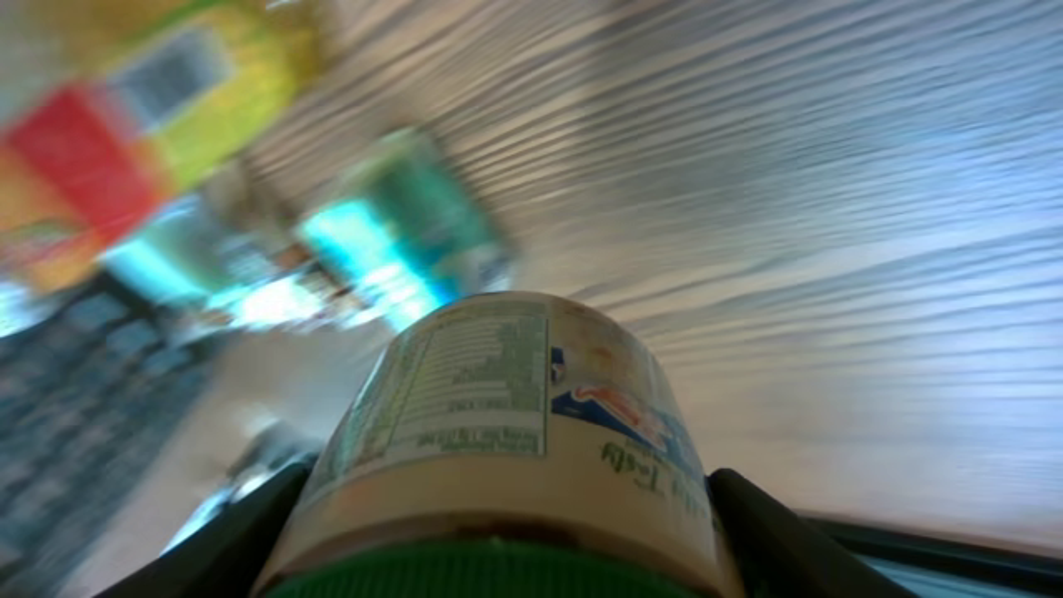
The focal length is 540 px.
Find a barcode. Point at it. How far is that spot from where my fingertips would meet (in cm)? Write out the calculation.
Where the fingertips would meet: at (525, 494), depth ≈ 9.5 cm
Barcode: at (171, 77), depth ≈ 13.8 cm
Ahead = object depth - fingertip depth = 13.8 - 9.5 = 4.3 cm
Right of the fingertips ≈ -9.1 cm
Down from the fingertips ≈ -9.1 cm
Total distance = √(ahead² + right² + down²) = √(4.3² + (-9.1)² + (-9.1)²) = 13.6 cm
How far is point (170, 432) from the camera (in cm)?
50.2
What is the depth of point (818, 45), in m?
0.124
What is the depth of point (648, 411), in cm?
7.7
